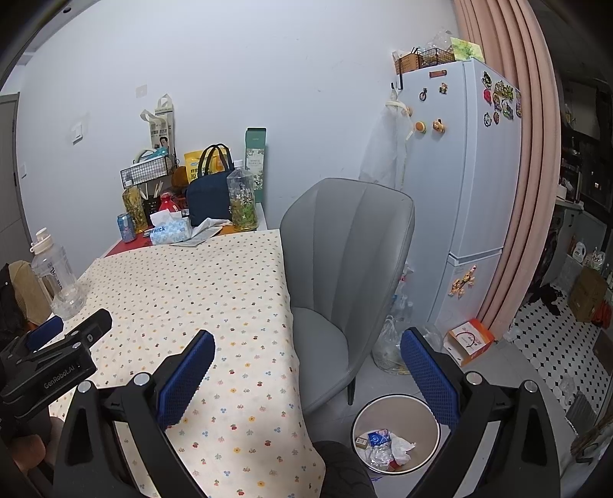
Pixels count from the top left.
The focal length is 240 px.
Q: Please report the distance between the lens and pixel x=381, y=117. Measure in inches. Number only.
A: 40.3
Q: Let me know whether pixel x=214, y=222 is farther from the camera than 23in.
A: yes
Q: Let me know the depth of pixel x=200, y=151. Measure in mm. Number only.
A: 829
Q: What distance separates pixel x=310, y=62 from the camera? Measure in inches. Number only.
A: 33.1
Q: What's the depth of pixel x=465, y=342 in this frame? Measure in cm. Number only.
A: 102.1
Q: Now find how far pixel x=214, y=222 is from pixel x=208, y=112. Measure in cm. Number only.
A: 58.6
